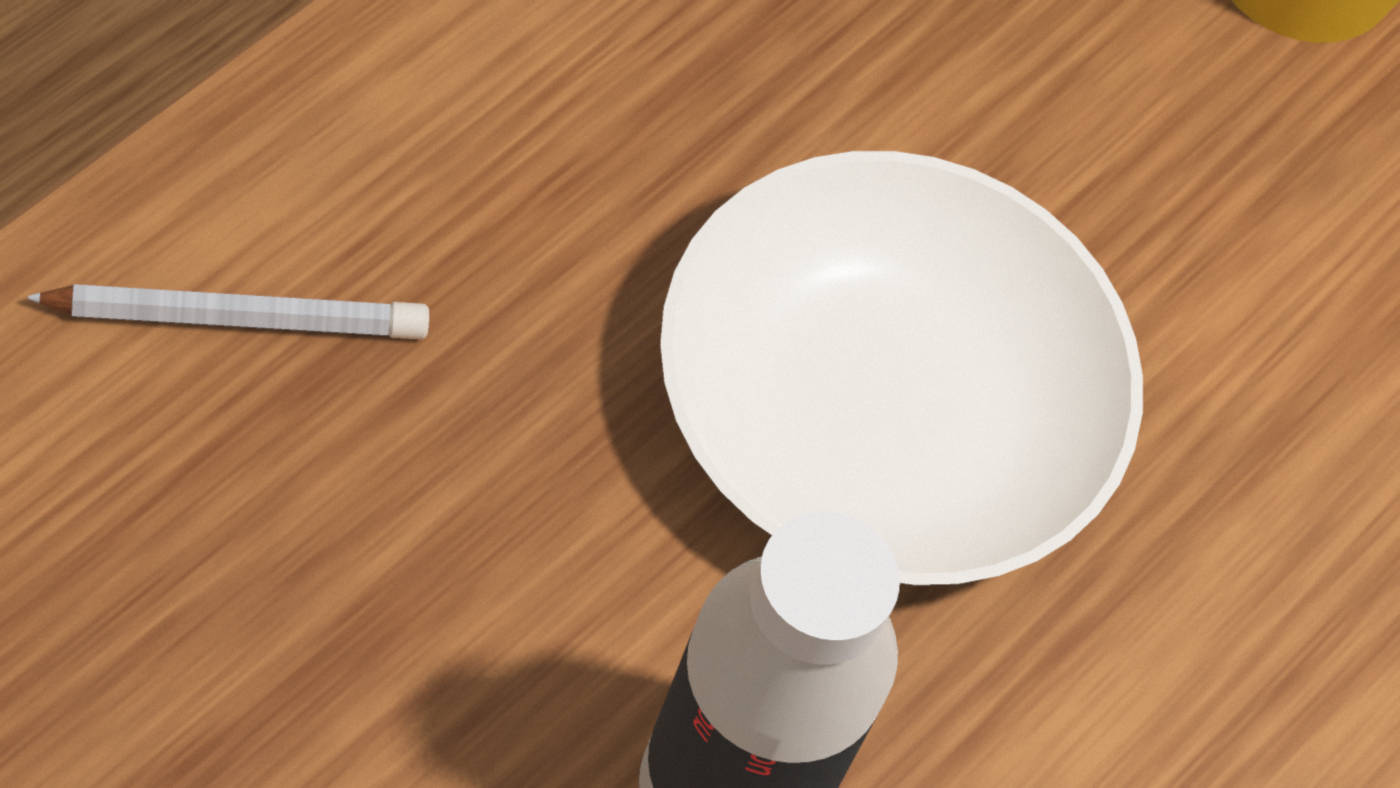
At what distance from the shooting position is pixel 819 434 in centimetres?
87.4

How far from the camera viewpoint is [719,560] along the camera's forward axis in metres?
0.857

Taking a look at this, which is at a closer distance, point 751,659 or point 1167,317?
point 751,659

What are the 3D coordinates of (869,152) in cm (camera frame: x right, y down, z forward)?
(4.4, -6.3, 89.1)

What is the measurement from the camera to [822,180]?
0.888 meters

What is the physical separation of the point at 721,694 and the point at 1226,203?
0.863ft

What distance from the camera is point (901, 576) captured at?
0.834 metres

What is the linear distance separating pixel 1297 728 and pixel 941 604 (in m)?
0.095

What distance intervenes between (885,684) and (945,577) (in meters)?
0.091

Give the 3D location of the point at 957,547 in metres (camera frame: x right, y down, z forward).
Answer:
(0.065, 0.039, 0.857)

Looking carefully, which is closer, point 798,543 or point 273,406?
point 798,543

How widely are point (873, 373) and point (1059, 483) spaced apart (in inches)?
2.25

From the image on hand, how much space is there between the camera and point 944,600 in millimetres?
862

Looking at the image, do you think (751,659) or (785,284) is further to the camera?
(785,284)

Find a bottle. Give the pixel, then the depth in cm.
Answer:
(783,664), 73.0 cm

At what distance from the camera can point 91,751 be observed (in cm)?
80.6

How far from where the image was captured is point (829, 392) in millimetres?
880

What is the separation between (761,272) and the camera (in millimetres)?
886
